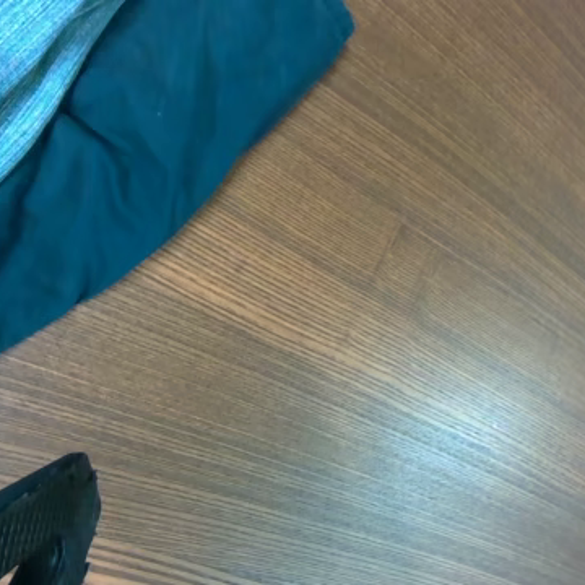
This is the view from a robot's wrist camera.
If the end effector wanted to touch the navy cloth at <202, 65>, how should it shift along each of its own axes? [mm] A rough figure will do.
69mm left; 60mm up; 192mm forward
